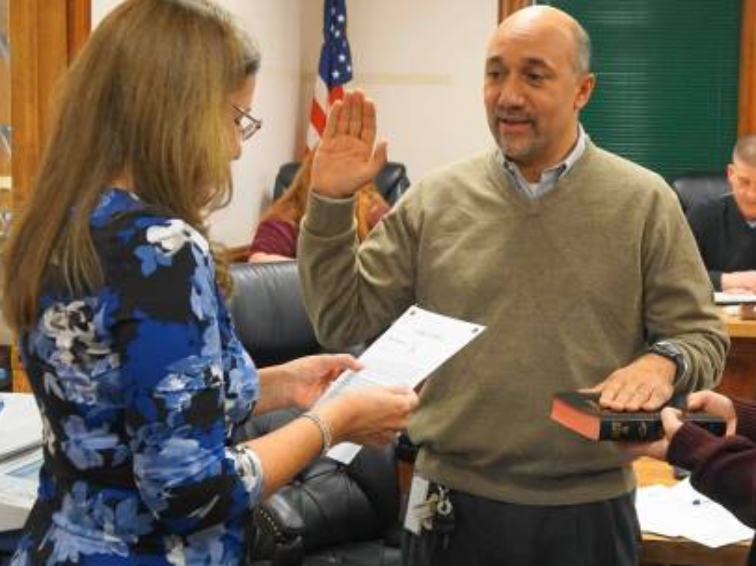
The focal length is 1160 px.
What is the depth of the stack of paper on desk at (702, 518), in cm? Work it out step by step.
Endpoints: (636, 505), (753, 530)
Real size: about 20.7 cm
Size in the image = sqrt((753 - 636)^2 + (530 - 505)^2) = 120 px
Distance from the camera = focal length * real size / size in the image = 1160 * 20.7 / 120 = 200.1 cm
